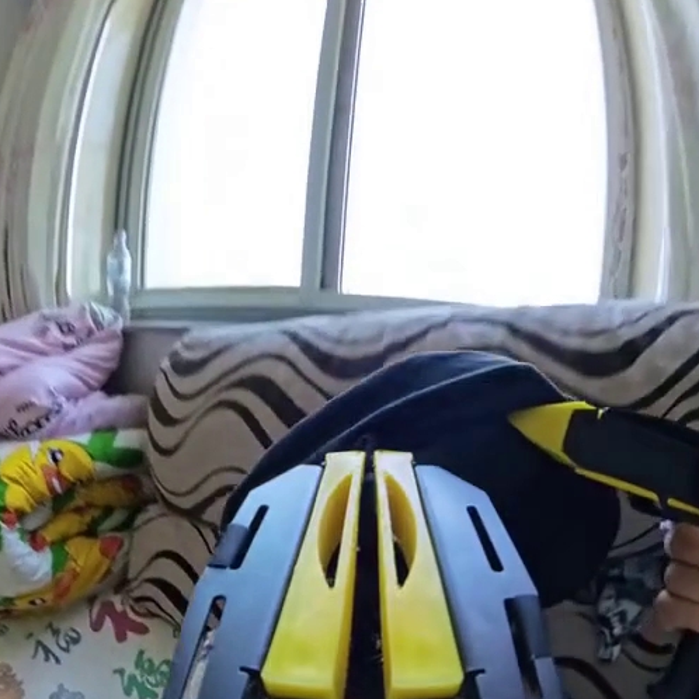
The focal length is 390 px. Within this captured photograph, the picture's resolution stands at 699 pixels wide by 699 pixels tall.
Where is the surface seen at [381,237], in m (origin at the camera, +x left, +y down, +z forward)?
(-0.096, -0.352, 1.231)

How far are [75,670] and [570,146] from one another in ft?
5.700

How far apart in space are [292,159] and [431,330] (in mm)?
959

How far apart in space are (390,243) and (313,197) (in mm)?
288

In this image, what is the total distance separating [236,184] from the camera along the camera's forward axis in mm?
1376

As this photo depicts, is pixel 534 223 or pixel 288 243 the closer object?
pixel 534 223

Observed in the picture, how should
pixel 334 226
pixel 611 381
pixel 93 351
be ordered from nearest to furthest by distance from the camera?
pixel 611 381
pixel 93 351
pixel 334 226

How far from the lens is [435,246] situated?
1173 millimetres

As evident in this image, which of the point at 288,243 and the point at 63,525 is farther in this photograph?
the point at 288,243

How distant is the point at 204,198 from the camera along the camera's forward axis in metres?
1.427

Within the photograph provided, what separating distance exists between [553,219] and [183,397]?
3.473 feet

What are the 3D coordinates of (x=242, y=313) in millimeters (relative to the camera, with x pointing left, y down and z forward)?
(331, -118, 1214)

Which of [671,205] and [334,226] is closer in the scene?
[671,205]

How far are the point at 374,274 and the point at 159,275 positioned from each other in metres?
0.888

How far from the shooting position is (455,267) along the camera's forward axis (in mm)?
1157

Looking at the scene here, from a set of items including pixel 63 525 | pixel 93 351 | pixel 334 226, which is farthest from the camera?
pixel 334 226

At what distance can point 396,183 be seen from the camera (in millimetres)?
1191

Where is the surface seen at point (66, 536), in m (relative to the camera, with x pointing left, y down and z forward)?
(0.638, 0.373, 0.672)

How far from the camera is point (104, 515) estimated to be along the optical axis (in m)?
0.788

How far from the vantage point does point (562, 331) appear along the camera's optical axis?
53.9 centimetres

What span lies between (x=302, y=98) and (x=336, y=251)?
583 millimetres

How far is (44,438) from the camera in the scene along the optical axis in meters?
0.709

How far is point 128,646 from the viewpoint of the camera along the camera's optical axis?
58.3cm
